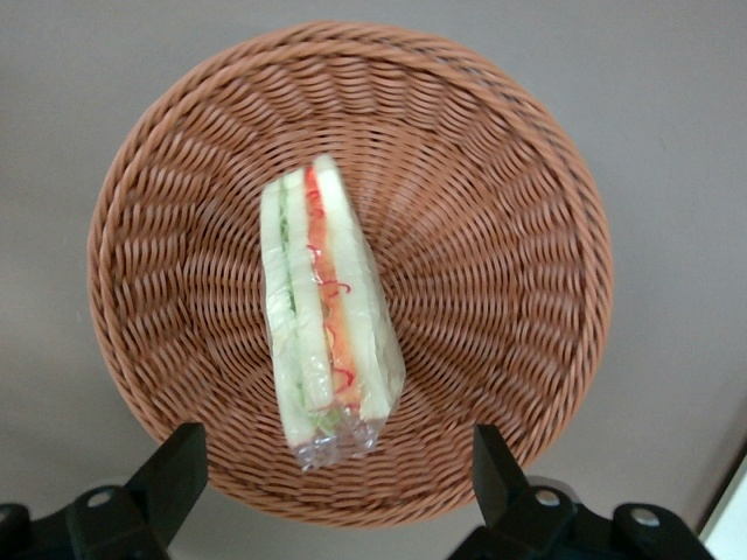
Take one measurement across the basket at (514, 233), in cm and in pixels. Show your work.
Real size ≈ 28.6 cm
Edges: (147, 111), (555, 436)
Size in pixels = sqrt((555 - 147)^2 + (436 - 111)^2) = 522 px
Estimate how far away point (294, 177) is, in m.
0.249
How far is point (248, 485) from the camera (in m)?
0.290
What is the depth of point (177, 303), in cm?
29.6
